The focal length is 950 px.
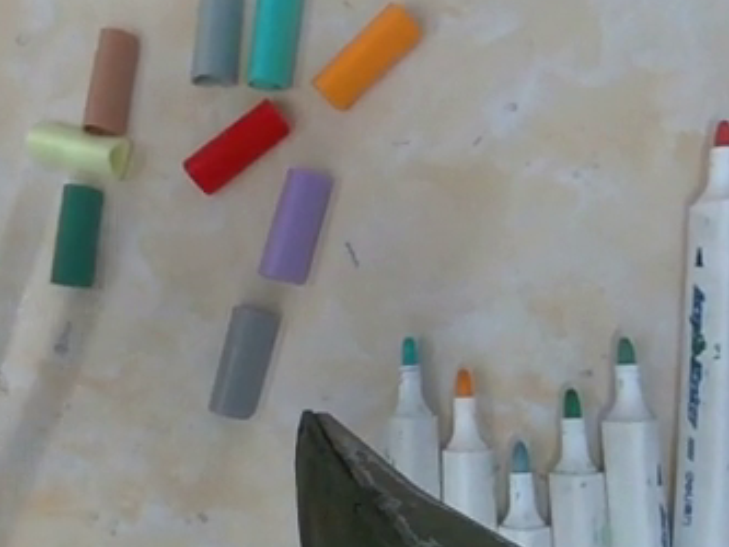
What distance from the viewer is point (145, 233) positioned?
10.83 inches

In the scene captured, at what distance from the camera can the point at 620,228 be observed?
0.252 metres

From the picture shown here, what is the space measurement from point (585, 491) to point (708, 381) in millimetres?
37

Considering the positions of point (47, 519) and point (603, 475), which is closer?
point (603, 475)

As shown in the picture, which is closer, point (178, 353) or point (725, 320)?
point (725, 320)

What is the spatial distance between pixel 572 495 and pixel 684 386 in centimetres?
3.6

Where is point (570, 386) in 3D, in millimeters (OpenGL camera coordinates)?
(49, -28, -250)

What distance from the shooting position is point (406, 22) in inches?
10.21

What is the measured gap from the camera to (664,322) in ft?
0.814

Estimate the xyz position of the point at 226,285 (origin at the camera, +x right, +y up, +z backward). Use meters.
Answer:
(-0.040, -0.003, -0.269)

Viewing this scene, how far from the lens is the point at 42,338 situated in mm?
277

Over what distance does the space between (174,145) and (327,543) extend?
177mm

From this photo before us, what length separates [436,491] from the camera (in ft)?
0.823

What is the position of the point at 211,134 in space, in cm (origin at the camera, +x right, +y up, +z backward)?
(-4.5, 4.1, -27.5)

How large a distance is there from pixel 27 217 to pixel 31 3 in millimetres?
70

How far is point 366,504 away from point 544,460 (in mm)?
151

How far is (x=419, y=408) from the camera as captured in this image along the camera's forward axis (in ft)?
0.831

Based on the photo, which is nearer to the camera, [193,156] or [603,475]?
[603,475]

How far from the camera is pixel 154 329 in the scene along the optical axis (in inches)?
10.67

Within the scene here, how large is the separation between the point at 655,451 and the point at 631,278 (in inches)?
1.67

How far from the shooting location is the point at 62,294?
0.911 ft
